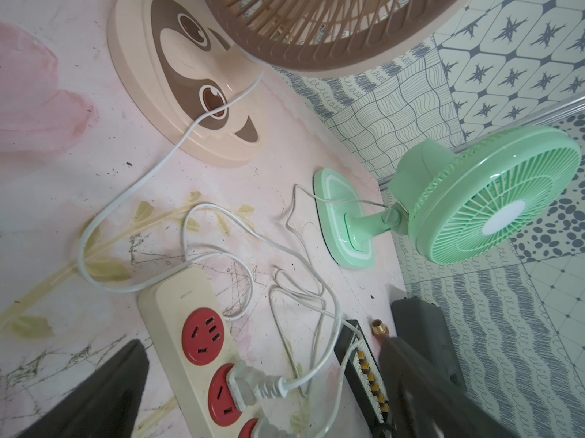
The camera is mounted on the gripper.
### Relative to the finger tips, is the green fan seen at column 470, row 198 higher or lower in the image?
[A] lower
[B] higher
[B]

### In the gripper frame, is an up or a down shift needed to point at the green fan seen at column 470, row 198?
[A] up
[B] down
[B]

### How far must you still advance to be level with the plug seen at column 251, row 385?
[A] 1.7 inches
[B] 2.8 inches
[A]

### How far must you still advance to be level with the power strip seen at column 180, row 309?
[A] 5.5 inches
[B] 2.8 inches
[B]

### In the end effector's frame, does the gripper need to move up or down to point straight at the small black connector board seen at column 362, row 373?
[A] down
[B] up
[A]

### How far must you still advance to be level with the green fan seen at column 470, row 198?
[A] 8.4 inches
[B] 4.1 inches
[A]

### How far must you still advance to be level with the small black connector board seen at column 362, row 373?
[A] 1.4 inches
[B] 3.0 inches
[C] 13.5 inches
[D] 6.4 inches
[D]

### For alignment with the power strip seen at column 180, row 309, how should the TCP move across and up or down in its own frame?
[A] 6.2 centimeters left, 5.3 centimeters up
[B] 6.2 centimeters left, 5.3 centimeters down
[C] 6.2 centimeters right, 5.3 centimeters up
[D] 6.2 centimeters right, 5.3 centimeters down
[B]

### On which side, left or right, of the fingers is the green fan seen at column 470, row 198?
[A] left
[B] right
[B]

